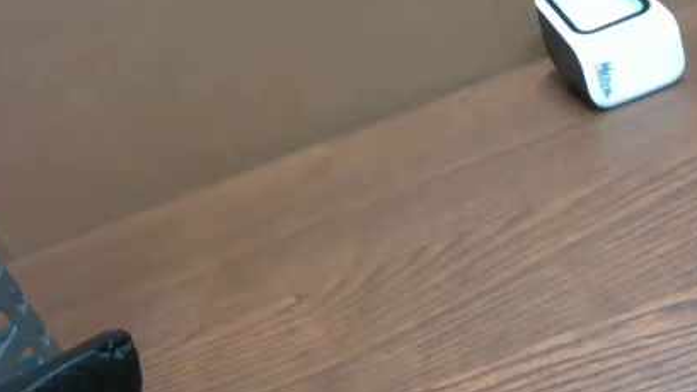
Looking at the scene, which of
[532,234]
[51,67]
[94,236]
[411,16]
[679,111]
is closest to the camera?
[532,234]

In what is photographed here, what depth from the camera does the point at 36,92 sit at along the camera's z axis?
644mm

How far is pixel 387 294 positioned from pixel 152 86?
398 millimetres

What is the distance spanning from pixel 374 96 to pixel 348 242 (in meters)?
0.242

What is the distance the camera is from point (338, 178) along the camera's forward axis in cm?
55.2

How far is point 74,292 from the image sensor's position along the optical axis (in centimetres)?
57.3

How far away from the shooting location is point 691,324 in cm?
26.4

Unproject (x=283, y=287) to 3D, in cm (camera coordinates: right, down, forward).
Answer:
(-4.8, 6.9, 43.8)

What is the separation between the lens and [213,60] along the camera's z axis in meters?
0.620

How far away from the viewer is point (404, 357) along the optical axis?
0.329 metres

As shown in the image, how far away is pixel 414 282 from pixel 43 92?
49.1 cm

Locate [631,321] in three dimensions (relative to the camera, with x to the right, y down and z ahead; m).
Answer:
(0.150, 0.067, 0.280)

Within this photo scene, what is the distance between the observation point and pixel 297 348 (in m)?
0.375

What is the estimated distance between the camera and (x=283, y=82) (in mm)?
632

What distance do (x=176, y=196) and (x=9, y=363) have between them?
437mm

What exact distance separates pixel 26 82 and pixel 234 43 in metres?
0.229

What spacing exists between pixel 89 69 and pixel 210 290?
12.26 inches

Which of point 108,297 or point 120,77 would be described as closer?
point 108,297

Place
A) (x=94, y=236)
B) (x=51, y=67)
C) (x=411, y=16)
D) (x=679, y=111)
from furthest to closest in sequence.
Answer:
(x=94, y=236) → (x=51, y=67) → (x=411, y=16) → (x=679, y=111)

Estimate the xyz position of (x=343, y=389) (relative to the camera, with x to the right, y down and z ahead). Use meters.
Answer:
(-0.002, 0.112, 0.329)

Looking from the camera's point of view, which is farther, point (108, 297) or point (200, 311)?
point (108, 297)

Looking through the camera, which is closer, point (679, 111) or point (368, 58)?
point (679, 111)

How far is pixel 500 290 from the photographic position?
1.112ft
